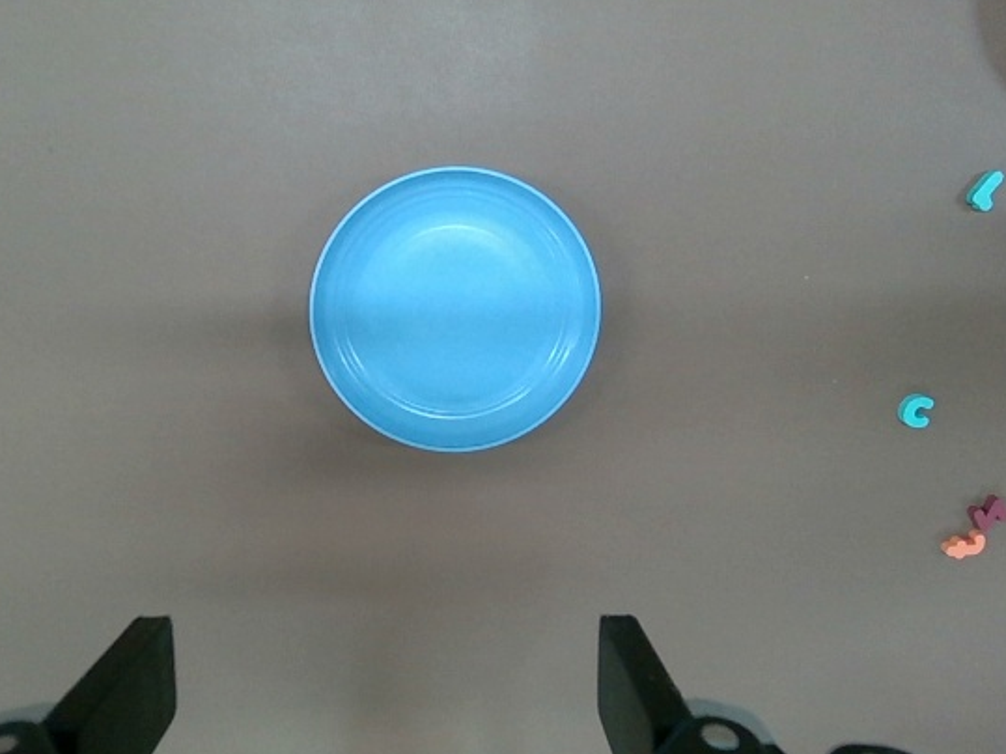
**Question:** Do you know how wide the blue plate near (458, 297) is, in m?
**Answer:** 0.20

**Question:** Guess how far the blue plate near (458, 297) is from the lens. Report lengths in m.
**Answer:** 0.51

